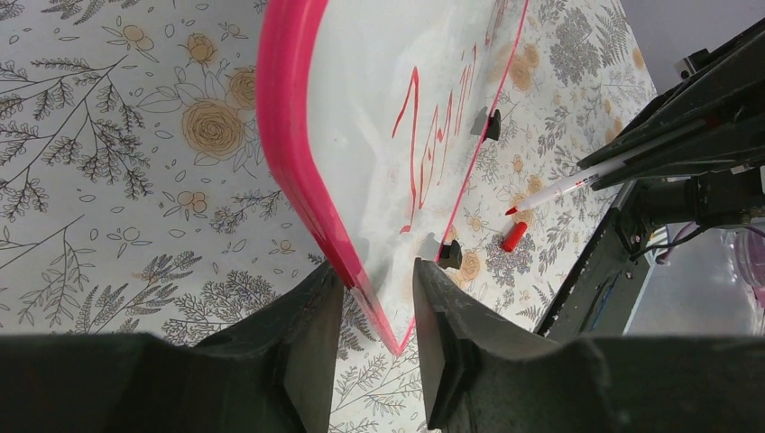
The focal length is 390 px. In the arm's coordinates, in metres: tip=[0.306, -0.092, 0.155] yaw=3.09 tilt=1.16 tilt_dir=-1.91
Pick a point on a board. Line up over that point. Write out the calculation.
Board: pixel (381, 72)
Where the gripper would land: (378, 269)
Gap right in the image ≈ -0.037 m
Gap up in the image ≈ 0.041 m
Image right, in the arm's axes = (cos(yaw), sin(yaw)) = (cos(3.09), sin(3.09)) = (-0.999, 0.052)
Image up, in the arm's axes = (-sin(yaw), cos(yaw)) = (-0.052, -0.999)
Move = gap right × image right + gap up × image up = -0.037 × (-0.999, 0.052) + 0.041 × (-0.052, -0.999) = (0.035, -0.043) m
New position = tip + move = (0.306, -0.092) + (0.035, -0.043) = (0.341, -0.135) m
Distance to move = √(0.035² + (-0.043)²) = 0.055 m
Lined up to begin with (within 0.02 m)? 0.055 ≥ 0.02, so no
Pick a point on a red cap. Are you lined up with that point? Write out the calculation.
Red cap: pixel (519, 229)
Where the gripper would land: (378, 269)
Gap right in the image ≈ 0.265 m
Gap up in the image ≈ 0.064 m
Image right, in the arm's axes = (cos(yaw), sin(yaw)) = (cos(3.09), sin(3.09)) = (-0.999, 0.052)
Image up, in the arm's axes = (-sin(yaw), cos(yaw)) = (-0.052, -0.999)
Move = gap right × image right + gap up × image up = 0.265 × (-0.999, 0.052) + 0.064 × (-0.052, -0.999) = (-0.268, -0.050) m
New position = tip + move = (0.306, -0.092) + (-0.268, -0.050) = (0.038, -0.142) m
Distance to move = √((-0.268)² + (-0.050)²) = 0.273 m
Lined up (within 0.02 m)? 0.273 ≥ 0.02, so no
